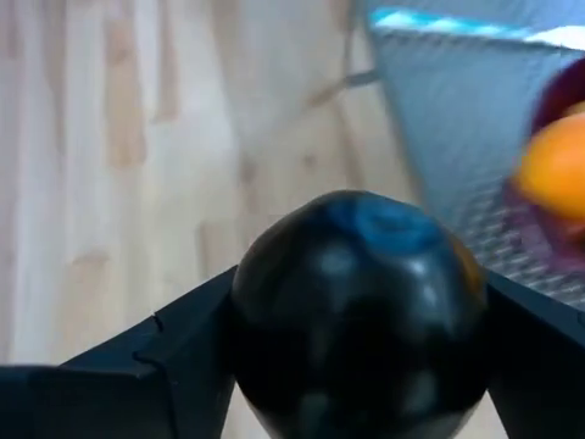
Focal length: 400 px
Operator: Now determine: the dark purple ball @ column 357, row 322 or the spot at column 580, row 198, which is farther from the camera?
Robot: The spot at column 580, row 198 lies farther out.
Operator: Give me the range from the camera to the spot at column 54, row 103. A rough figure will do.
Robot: Roughly 19 in from the viewpoint.
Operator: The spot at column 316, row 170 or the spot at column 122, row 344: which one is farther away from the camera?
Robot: The spot at column 316, row 170.
